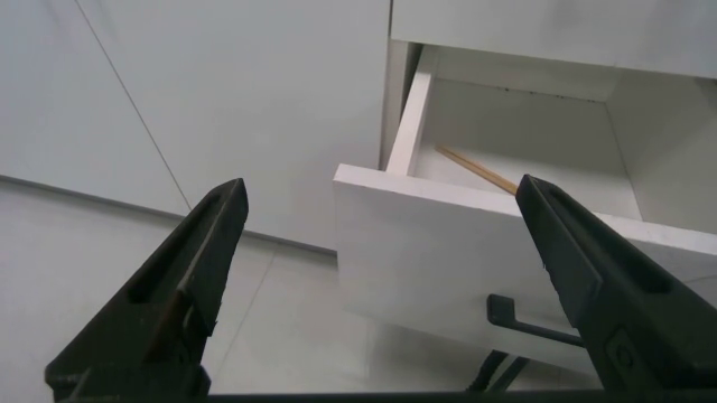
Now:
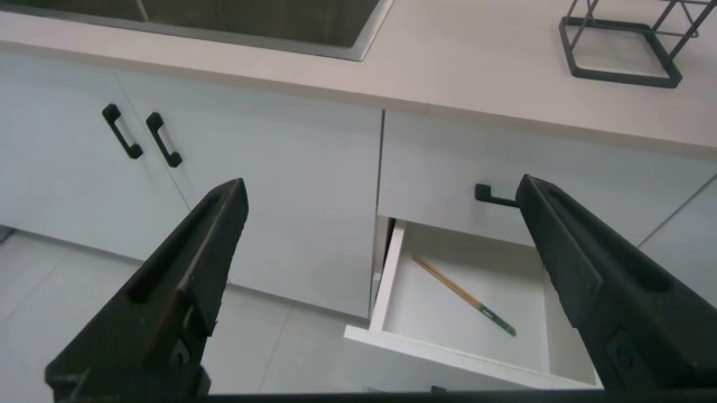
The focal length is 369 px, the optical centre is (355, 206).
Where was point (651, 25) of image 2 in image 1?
out of view
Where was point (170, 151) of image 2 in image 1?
out of view
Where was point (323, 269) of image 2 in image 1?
[310, 173]
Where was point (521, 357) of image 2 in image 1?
hidden
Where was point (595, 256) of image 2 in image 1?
on the gripper
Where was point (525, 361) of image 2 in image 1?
hidden
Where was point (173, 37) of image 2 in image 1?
out of view
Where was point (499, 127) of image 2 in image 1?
out of view
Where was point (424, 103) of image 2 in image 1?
out of view
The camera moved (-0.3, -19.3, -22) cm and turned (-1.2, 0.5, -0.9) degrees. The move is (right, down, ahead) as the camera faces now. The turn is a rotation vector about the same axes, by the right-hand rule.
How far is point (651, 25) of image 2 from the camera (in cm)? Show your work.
In image 1: out of view, so can't triangulate
Depth by eye ≈ 51.6 cm
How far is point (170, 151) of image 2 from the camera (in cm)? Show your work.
In image 1: out of view, so can't triangulate
Depth by eye ≈ 61.8 cm
